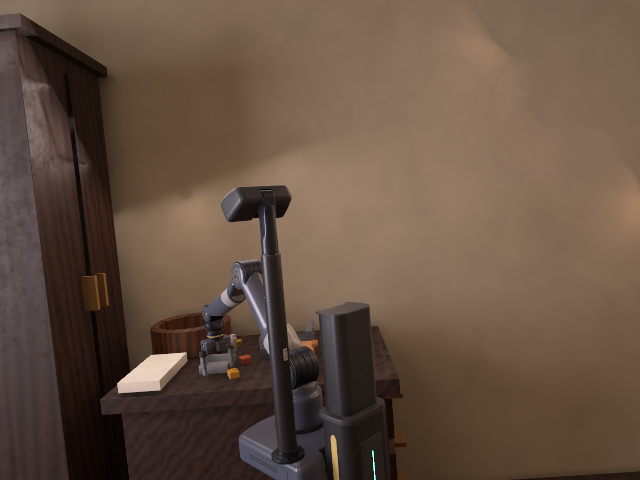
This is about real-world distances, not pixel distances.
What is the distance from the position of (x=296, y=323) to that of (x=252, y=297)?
38.13 inches

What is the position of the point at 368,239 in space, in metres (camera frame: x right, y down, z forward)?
(0.249, -0.003, 2.417)

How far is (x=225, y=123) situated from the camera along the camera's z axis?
2389 mm

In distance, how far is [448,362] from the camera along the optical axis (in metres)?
2.455

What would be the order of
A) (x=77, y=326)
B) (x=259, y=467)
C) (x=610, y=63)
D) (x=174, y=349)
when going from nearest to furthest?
(x=259, y=467) < (x=77, y=326) < (x=174, y=349) < (x=610, y=63)

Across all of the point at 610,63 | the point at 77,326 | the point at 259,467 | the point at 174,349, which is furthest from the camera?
the point at 610,63

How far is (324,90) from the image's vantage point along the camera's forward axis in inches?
93.19

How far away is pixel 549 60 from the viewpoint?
7.661 ft

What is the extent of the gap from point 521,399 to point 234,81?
2213 mm

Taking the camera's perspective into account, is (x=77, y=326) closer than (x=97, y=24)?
Yes

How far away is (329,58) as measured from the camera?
2.355m

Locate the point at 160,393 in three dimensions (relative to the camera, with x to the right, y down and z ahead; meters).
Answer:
(-0.590, 0.568, 1.739)

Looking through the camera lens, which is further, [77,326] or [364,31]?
[364,31]

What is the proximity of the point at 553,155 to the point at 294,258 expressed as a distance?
1.410m

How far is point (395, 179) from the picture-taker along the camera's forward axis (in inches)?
94.18

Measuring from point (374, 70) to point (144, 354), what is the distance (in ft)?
6.203

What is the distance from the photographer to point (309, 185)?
2403mm

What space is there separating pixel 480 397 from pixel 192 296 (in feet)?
5.246

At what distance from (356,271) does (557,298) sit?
104.3 cm

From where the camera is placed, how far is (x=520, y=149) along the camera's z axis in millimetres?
2369

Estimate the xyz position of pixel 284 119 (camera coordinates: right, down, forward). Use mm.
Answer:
(-180, -611, 2381)

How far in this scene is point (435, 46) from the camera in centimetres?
234.1

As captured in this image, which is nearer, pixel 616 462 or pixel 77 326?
pixel 77 326
